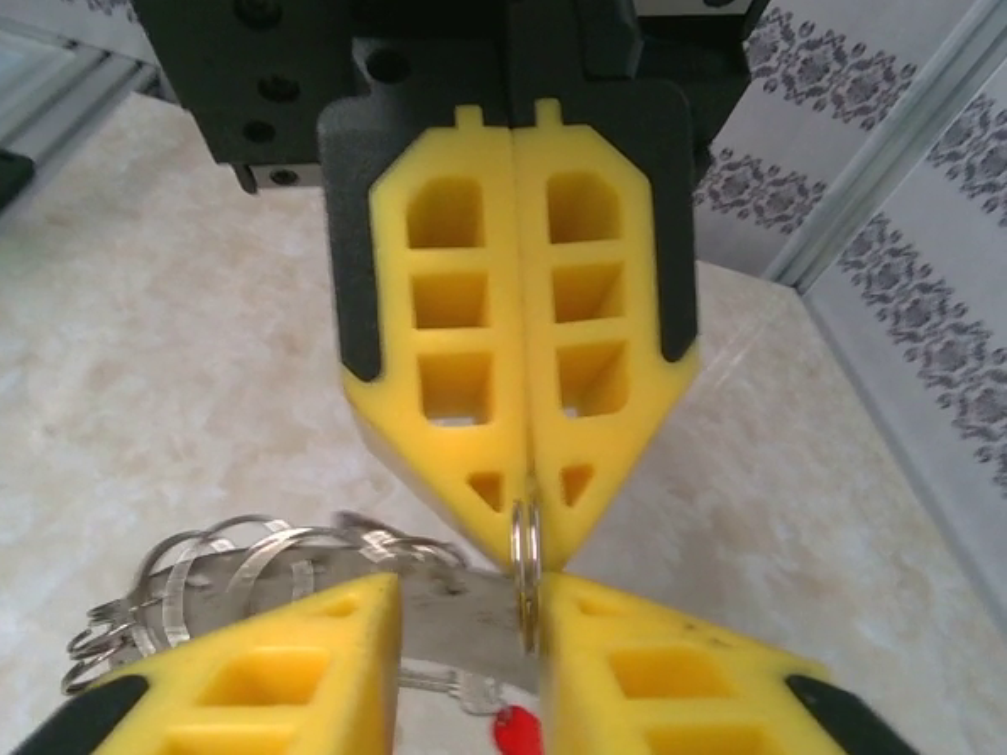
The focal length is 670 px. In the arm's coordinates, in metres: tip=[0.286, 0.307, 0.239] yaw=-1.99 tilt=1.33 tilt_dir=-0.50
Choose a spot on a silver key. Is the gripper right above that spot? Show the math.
Silver key: pixel (478, 694)
Where the gripper would land: (470, 607)
Error right in the image ≈ 0.081 m
Error up in the image ≈ 0.085 m, after correcting for the viewing angle (in raw pixels, the point is below the landing spot)
Image right, in the arm's axes = (cos(yaw), sin(yaw)) = (cos(-1.99), sin(-1.99)) = (-0.407, -0.913)
Image up, in the arm's axes = (-sin(yaw), cos(yaw)) = (0.913, -0.407)
Move = error right · image right + error up · image up = 0.081 · (-0.407, -0.913) + 0.085 · (0.913, -0.407) = (0.045, -0.109) m
New position = tip + move = (0.286, 0.307) + (0.045, -0.109) = (0.331, 0.198) m
Distance to move = √(0.045² + (-0.109)²) = 0.118 m
Lined up (within 0.02 m)? 0.118 ≥ 0.02, so no
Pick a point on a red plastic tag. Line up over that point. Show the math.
Red plastic tag: pixel (517, 728)
Where the gripper would land: (470, 607)
Error right in the image ≈ 0.099 m
Error up in the image ≈ 0.072 m, after correcting for the viewing angle (in raw pixels, the point is below the landing spot)
Image right, in the arm's axes = (cos(yaw), sin(yaw)) = (cos(-1.99), sin(-1.99)) = (-0.407, -0.913)
Image up, in the arm's axes = (-sin(yaw), cos(yaw)) = (0.913, -0.407)
Move = error right · image right + error up · image up = 0.099 · (-0.407, -0.913) + 0.072 · (0.913, -0.407) = (0.025, -0.120) m
New position = tip + move = (0.286, 0.307) + (0.025, -0.120) = (0.311, 0.187) m
Distance to move = √(0.025² + (-0.120)²) = 0.123 m
Lined up already (within 0.02 m)? 0.123 ≥ 0.02, so no
